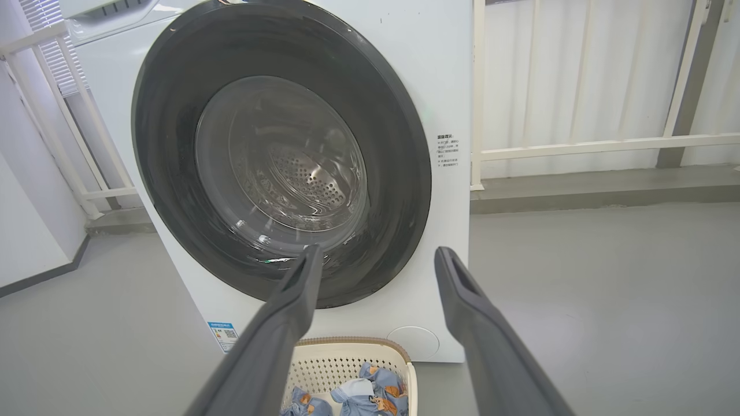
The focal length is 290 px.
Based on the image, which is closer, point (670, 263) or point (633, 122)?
point (670, 263)

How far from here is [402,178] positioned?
1.256 ft

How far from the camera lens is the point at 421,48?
0.35 meters

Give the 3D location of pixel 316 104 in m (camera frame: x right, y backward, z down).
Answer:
(-0.070, -0.405, -0.146)

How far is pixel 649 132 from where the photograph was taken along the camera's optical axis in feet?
3.55

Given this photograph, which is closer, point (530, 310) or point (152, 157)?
point (152, 157)

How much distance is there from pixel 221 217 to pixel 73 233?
4.368ft

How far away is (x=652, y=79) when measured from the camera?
1011 millimetres

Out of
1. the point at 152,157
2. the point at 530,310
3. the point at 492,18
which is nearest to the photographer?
the point at 152,157

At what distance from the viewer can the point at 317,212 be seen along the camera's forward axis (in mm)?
523

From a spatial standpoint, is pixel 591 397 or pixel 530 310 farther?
pixel 530 310

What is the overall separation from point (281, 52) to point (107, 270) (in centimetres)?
135.5

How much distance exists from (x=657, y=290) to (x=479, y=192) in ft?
2.20

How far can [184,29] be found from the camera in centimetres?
34.4

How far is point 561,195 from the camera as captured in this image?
3.699 ft

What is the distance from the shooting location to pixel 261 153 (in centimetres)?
49.5

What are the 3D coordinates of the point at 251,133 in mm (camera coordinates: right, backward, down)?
(-189, -474, -123)

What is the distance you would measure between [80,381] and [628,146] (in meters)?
1.93

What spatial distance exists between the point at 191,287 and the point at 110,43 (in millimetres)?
450

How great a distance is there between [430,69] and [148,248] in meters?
1.49

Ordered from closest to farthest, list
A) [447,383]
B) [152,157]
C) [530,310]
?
[152,157]
[447,383]
[530,310]

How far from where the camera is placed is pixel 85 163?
1386 mm

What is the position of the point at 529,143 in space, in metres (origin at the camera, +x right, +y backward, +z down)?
(0.696, -1.208, -0.274)
